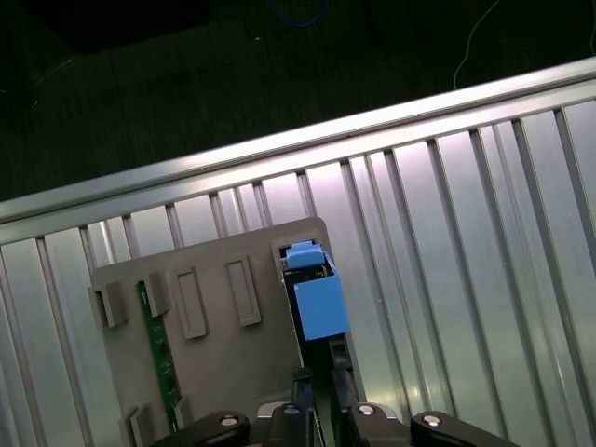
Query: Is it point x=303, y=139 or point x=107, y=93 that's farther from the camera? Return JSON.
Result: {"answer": "point x=107, y=93"}
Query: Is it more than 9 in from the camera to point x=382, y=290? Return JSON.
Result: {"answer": true}
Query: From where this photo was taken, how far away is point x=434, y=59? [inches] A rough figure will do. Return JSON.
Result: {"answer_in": 44}
